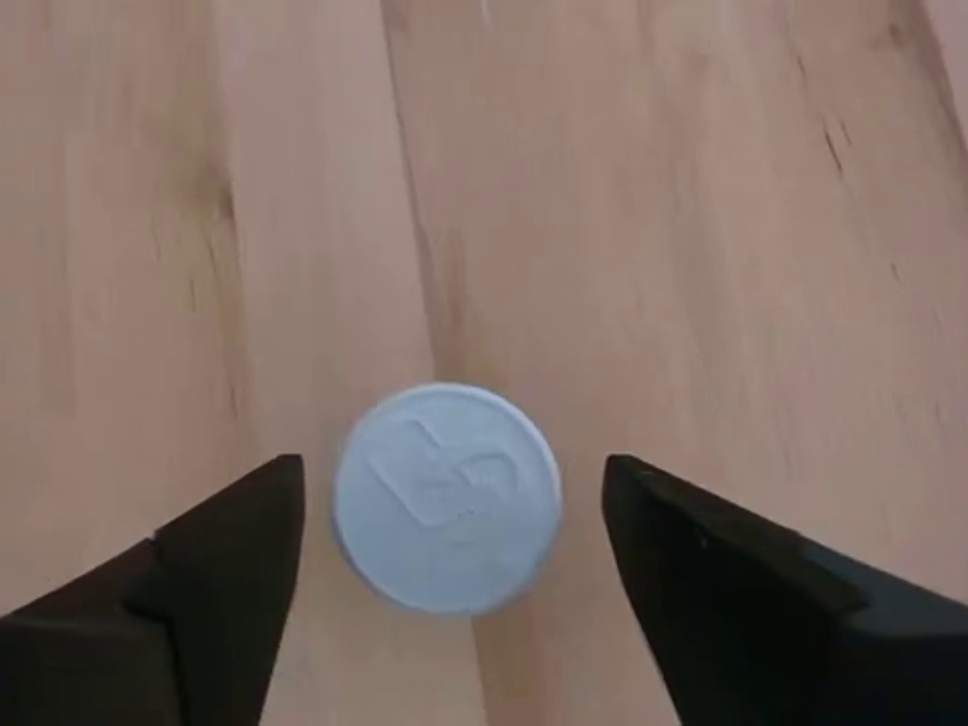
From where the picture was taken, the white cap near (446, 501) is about 9.2 centimeters away.
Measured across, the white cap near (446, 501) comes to 3.2 centimeters.
